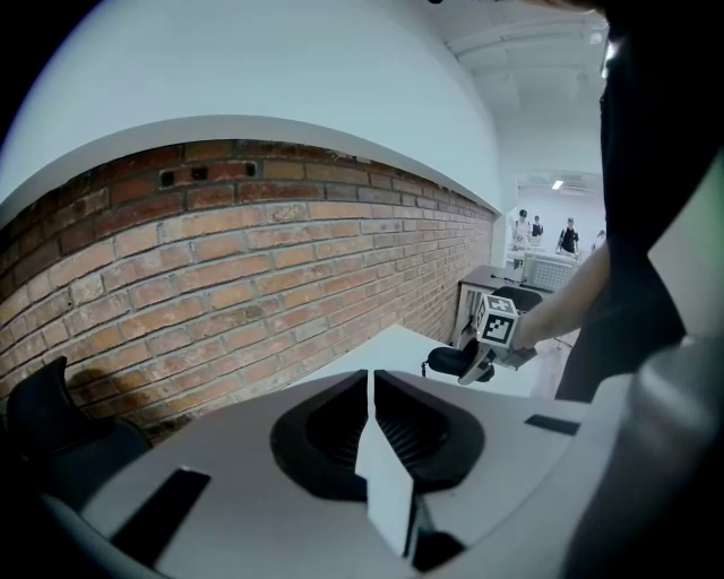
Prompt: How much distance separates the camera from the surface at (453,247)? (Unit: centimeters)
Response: About 115.4cm

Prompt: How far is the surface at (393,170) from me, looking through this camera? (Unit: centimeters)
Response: About 61.7cm

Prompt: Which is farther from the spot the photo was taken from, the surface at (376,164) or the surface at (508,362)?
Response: The surface at (376,164)

